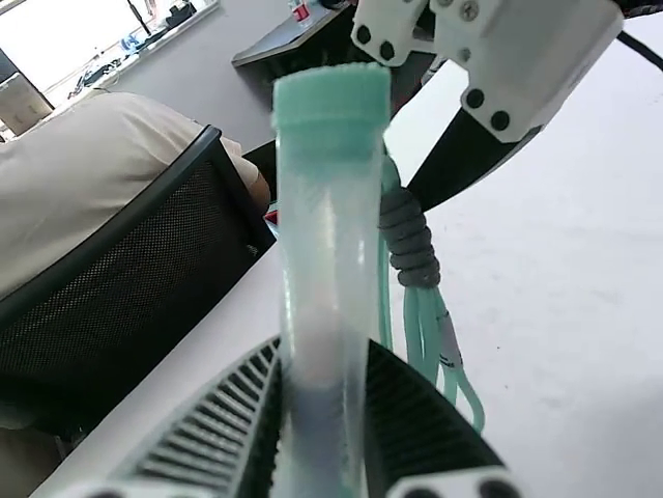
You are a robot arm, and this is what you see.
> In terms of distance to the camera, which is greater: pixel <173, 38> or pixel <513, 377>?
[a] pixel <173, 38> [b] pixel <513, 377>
[a]
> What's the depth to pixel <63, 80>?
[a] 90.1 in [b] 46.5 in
[a]
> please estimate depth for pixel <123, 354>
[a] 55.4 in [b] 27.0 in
[b]
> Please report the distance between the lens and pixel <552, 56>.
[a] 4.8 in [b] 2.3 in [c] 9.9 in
[a]
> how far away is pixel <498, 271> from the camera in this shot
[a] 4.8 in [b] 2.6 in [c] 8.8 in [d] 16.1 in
[d]
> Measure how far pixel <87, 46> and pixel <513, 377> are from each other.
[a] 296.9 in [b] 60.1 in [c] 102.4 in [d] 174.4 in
[c]
